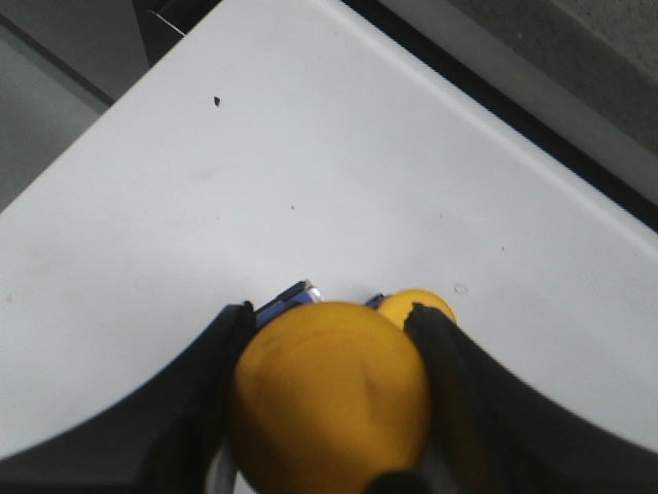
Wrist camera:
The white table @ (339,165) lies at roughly 0.311 m from the camera.
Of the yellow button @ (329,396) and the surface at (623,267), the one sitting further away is the surface at (623,267).
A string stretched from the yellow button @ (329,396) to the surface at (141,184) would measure 0.226 m.
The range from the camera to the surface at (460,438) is 0.086 m.
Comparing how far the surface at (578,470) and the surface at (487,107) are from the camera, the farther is the surface at (487,107).
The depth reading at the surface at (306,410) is 0.091 m.
